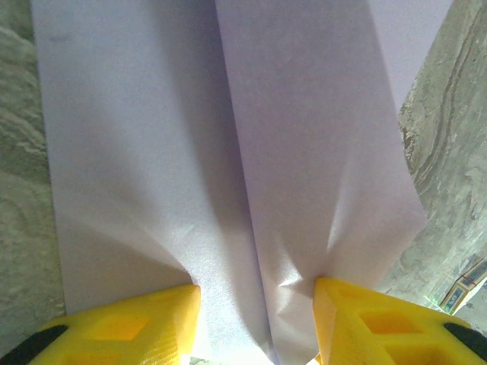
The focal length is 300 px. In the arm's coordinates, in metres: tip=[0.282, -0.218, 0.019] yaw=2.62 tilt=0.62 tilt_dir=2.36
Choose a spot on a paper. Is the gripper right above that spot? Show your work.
Paper: pixel (153, 201)
Spot straight below the gripper: (238, 279)
Gap right in the picture ≈ -0.021 m
Gap up in the picture ≈ 0.040 m
Picture right, in the arm's axes = (cos(yaw), sin(yaw)) = (cos(2.62), sin(2.62)) = (-0.867, 0.498)
Picture up, in the arm's axes = (-sin(yaw), cos(yaw)) = (-0.498, -0.867)
Move = gap right × picture right + gap up × picture up = -0.021 × (-0.867, 0.498) + 0.040 × (-0.498, -0.867) = (-0.002, -0.045) m
Goal = tip + move = (0.282, -0.218) + (-0.002, -0.045) = (0.280, -0.263) m
Length of the move = √((-0.002)² + (-0.045)²) = 0.045 m
Lined up (within 0.02 m)? 0.045 ≥ 0.02, so no
